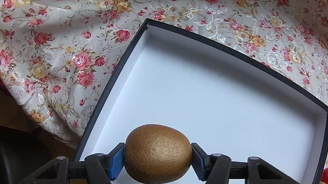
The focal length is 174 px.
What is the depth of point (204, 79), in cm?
22.7
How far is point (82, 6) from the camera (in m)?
0.21
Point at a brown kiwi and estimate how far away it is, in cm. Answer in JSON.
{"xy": [158, 154], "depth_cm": 11.8}
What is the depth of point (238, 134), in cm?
20.8
